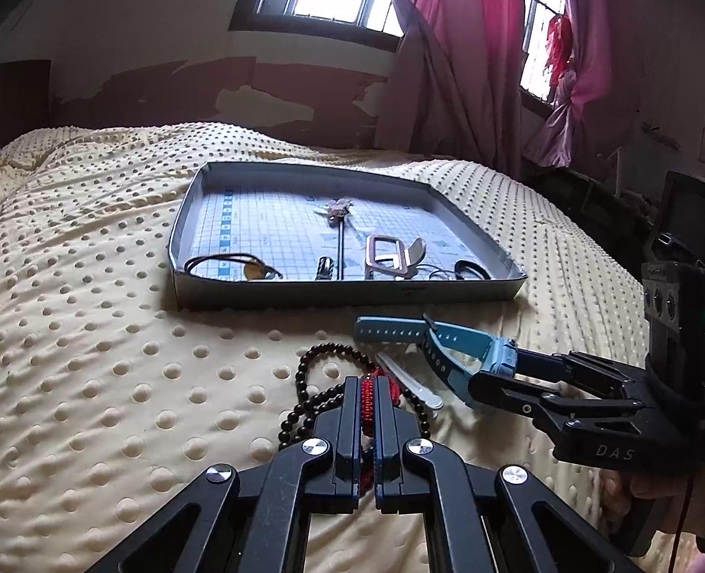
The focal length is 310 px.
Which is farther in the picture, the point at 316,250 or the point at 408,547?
the point at 316,250

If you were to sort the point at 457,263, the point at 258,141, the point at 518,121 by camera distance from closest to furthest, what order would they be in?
the point at 457,263 → the point at 258,141 → the point at 518,121

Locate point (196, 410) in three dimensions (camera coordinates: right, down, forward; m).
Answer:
(-0.076, 0.058, 0.126)

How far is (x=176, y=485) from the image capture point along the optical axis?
93 millimetres

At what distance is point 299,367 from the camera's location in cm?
16.7

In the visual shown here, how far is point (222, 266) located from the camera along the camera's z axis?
24.4cm

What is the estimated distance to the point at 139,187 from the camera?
0.984 ft

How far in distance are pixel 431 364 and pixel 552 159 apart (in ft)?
4.511

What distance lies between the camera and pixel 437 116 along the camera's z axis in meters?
1.039

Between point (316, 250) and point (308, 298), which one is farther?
point (316, 250)

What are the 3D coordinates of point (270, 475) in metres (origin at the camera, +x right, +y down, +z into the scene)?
(-0.020, 0.044, 0.061)

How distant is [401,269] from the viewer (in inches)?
9.82

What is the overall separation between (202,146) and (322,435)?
51.6 centimetres

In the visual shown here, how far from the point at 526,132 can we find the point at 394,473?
1556 millimetres

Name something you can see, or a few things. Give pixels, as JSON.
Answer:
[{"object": "cord necklace", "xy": [231, 265]}, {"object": "yellow bedspread", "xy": [85, 371]}]

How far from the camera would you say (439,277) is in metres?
0.315

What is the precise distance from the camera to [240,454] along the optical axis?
0.383 feet

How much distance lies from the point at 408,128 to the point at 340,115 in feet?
0.845
